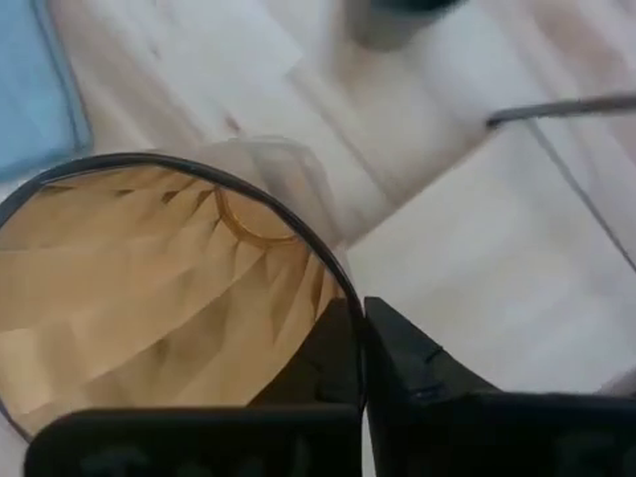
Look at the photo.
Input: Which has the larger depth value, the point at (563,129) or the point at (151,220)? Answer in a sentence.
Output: The point at (563,129), it's more distant.
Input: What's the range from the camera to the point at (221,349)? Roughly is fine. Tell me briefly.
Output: 14cm from the camera.
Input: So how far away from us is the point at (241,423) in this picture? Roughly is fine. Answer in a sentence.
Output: It's about 3cm away.
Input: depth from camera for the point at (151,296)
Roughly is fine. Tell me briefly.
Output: Looks like 15cm.
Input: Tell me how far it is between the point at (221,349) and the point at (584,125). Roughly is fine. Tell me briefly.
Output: roughly 31cm
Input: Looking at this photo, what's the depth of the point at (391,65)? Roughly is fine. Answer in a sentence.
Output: Its depth is about 31cm.
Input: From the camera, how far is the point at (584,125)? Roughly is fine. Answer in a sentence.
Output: Its depth is about 31cm.
